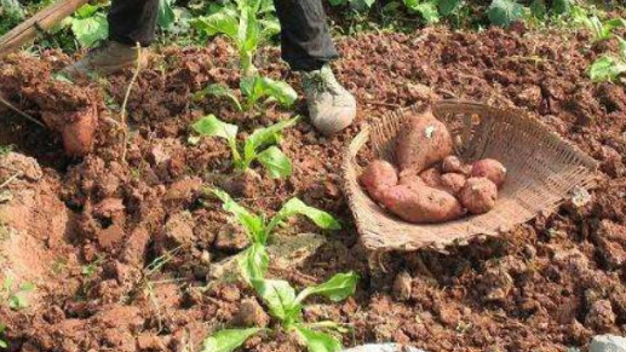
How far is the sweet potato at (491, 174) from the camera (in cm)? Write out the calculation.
Edge pixels: (472, 163), (506, 178)
Physical size ≈ 13.4 cm
Size in the image = √((506 − 472)² + (178 − 163)²) = 37 px
Focal length ≈ 1050 px
Distance = focal length × physical size ÷ size in the image = 1050 × 13.4 ÷ 37 = 380.3 cm
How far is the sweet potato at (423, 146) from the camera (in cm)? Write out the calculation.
Edge pixels: (418, 112), (418, 174)
Physical size ≈ 22.7 cm
Size in the image = 174 − 112 = 62 px
Distance = focal length × physical size ÷ size in the image = 1050 × 22.7 ÷ 62 = 384.4 cm
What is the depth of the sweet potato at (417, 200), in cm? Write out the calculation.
Edge pixels: (381, 204), (458, 200)
Physical size ≈ 26.5 cm
Size in the image = √((458 − 381)² + (204 − 200)²) = 77 px
Distance = focal length × physical size ÷ size in the image = 1050 × 26.5 ÷ 77 = 361.4 cm
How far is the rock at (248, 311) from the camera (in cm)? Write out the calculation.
Edge pixels: (232, 318), (268, 318)
Physical size ≈ 11.2 cm
Size in the image = 268 − 232 = 36 px
Distance = focal length × physical size ÷ size in the image = 1050 × 11.2 ÷ 36 = 326.7 cm
